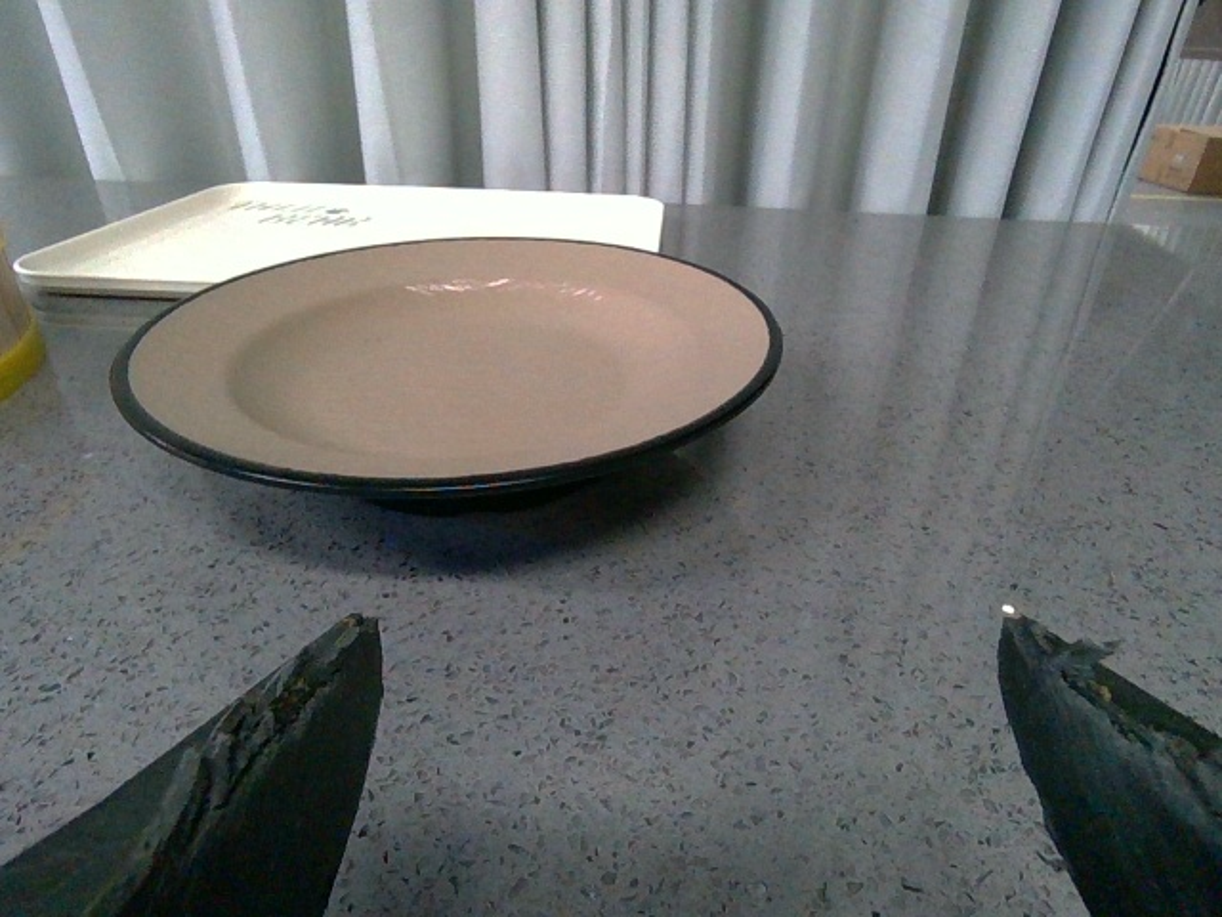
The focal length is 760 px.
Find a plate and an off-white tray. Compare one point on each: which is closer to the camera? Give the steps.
Plate: at (451, 367), depth ≈ 30.7 cm
Off-white tray: at (210, 237), depth ≈ 56.0 cm
Comparison: 30.7 < 56.0
Closer: plate
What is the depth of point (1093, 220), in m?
0.659
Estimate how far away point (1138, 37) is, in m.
0.584
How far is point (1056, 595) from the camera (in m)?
0.221
